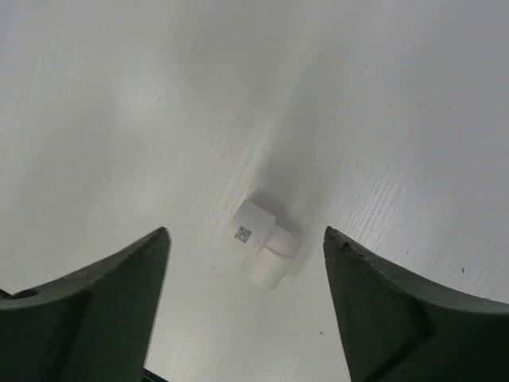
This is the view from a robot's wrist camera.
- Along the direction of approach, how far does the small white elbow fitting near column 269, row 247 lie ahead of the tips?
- About 39 millimeters.
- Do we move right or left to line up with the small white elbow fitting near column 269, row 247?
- Right.
